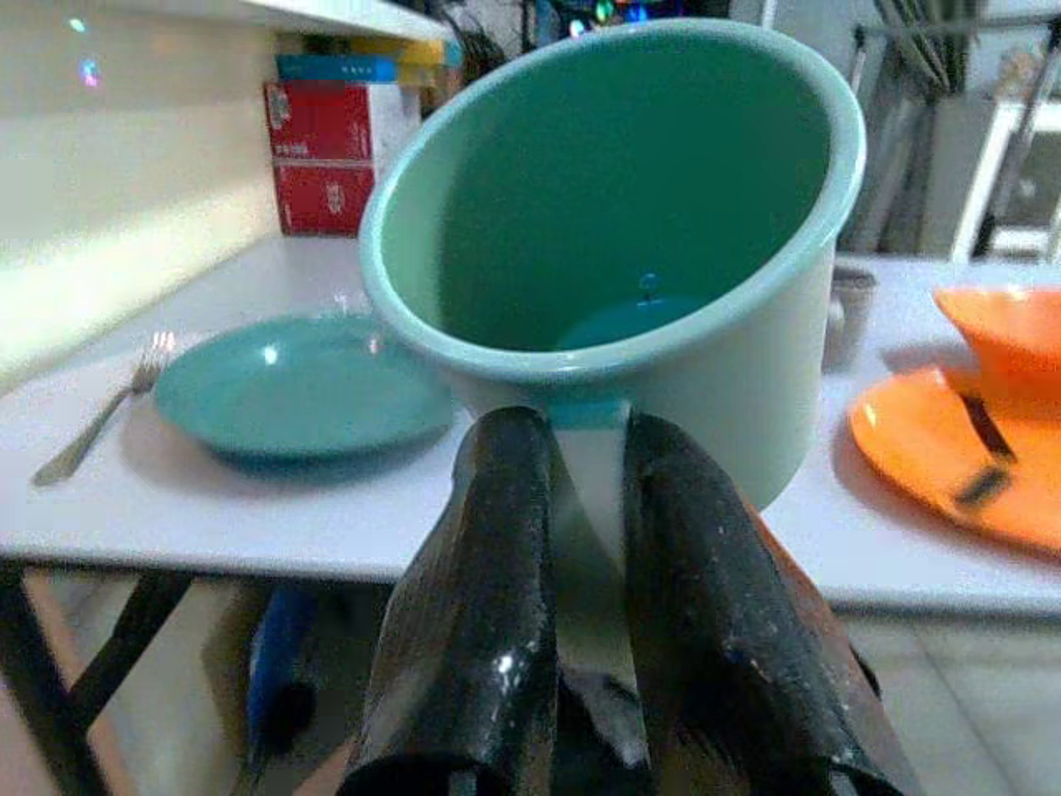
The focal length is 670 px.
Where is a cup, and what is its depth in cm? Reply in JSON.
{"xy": [599, 239], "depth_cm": 15.4}
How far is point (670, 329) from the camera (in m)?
0.09
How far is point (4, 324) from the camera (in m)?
0.52
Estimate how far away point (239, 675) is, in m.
0.85
